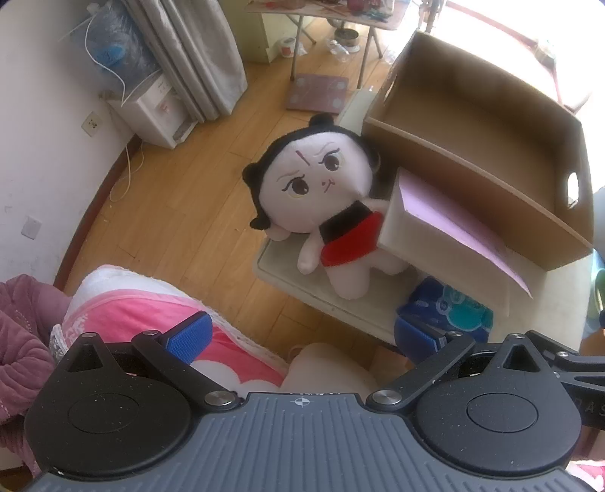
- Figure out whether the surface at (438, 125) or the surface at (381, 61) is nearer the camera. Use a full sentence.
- Of the surface at (438, 125) and the surface at (381, 61), the one nearer the lens is the surface at (438, 125).
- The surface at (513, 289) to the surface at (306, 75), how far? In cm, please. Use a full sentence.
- The straight-line distance between the surface at (513, 289) and the surface at (306, 75) is 113.6 centimetres.
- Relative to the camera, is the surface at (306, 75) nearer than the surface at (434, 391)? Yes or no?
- No.
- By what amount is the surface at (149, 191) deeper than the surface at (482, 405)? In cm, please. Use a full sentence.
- The difference in camera distance, the surface at (149, 191) minus the surface at (482, 405), is 94.1 centimetres.
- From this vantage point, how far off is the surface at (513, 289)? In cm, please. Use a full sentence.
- The surface at (513, 289) lies at roughly 32.8 centimetres from the camera.
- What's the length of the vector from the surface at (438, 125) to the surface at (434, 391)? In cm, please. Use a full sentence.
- The distance of the surface at (438, 125) from the surface at (434, 391) is about 45.1 centimetres.
